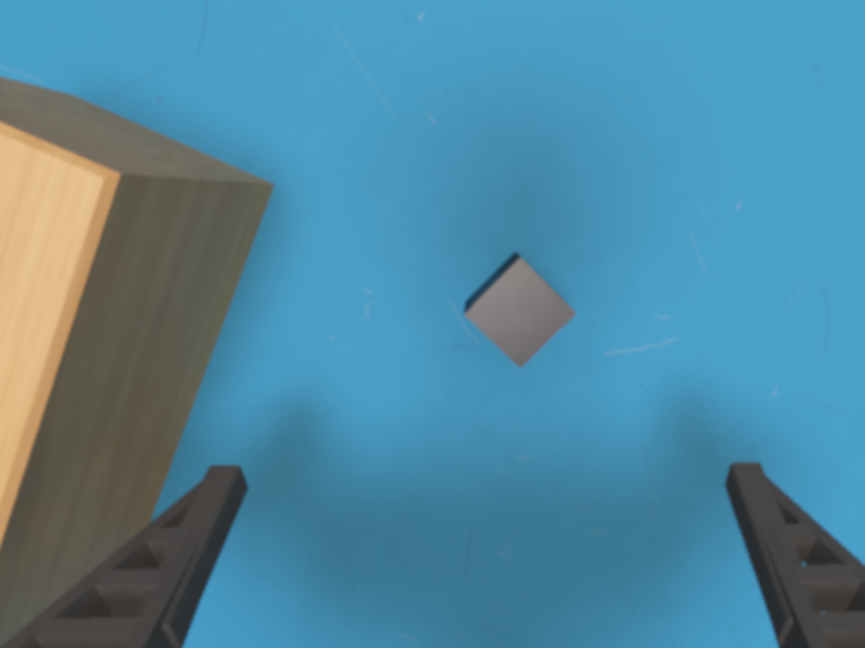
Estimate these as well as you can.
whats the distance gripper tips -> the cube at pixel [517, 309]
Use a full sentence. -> The gap between the jaw tips and the cube at pixel [517, 309] is about 48 mm.
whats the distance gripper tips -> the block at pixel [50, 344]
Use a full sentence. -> The gap between the jaw tips and the block at pixel [50, 344] is about 77 mm.
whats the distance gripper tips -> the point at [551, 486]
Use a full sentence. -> The gap between the jaw tips and the point at [551, 486] is about 69 mm.
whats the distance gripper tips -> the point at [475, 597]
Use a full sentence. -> The gap between the jaw tips and the point at [475, 597] is about 89 mm.
